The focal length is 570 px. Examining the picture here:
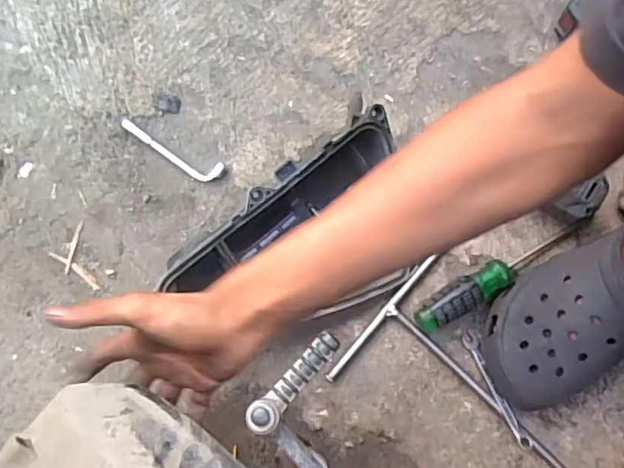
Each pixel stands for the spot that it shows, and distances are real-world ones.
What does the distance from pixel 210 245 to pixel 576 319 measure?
1.148ft

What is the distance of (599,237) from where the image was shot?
1.974 ft

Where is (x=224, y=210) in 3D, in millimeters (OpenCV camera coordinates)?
(-94, -25, 607)

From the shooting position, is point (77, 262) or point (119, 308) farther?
point (77, 262)

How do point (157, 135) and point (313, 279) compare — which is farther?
point (157, 135)

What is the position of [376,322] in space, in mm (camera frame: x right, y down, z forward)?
(66, 91, 587)

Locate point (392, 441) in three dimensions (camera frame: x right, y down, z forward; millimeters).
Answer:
(81, 209, 576)

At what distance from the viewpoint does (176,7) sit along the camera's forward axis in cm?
64.5

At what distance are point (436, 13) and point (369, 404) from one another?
0.441 metres

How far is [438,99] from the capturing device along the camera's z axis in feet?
2.098

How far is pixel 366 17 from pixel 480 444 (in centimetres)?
47.7

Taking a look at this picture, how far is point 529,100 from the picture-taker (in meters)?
0.333

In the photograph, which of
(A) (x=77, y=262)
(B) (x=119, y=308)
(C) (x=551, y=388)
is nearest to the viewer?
(B) (x=119, y=308)

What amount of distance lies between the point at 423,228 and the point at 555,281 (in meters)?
0.268

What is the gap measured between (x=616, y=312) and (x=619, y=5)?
0.351m

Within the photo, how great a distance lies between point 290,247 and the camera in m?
0.384

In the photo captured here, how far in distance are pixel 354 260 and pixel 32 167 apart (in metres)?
0.420

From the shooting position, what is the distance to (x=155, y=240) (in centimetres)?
60.3

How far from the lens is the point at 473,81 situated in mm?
645

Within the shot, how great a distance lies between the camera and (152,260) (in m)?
0.601

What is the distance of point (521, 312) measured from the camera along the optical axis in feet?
1.839

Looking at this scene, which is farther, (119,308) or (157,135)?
(157,135)

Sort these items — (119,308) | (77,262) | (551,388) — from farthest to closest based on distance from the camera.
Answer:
(77,262) > (551,388) > (119,308)
